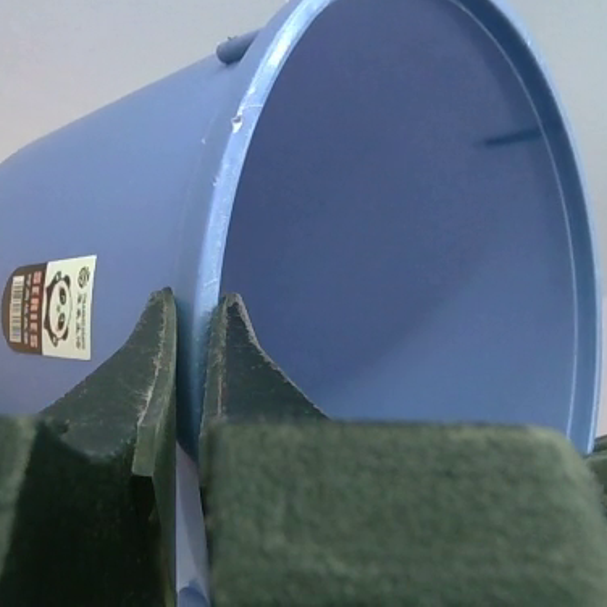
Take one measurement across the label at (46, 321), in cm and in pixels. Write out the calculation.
Physical size ≈ 2.7 cm
Edge pixels: (44, 355), (50, 262)
Size in pixels = sqrt((50 - 44)^2 + (355 - 262)^2) = 93 px
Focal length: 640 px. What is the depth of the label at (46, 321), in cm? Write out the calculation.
Depth = focal length * physical size / size in pixels = 640 * 2.7 / 93 = 18.6 cm
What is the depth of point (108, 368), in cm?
9.7
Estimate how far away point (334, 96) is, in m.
0.278
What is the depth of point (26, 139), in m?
0.683
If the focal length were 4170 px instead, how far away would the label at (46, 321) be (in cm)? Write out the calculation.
Depth = focal length * physical size / size in pixels = 4170 * 2.7 / 93 = 121.1 cm
